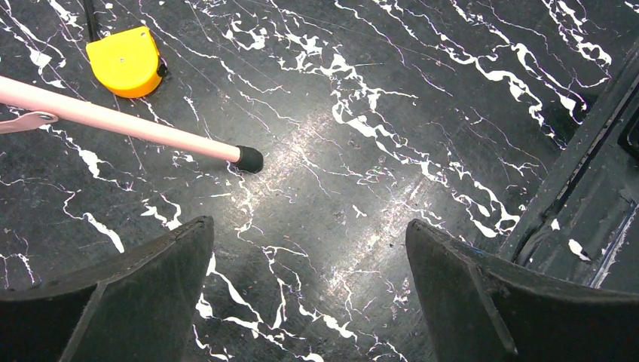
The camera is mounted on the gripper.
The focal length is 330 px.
[INFO] lateral gap from the gripper to the yellow case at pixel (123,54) (inches; count right as positive): -6.6
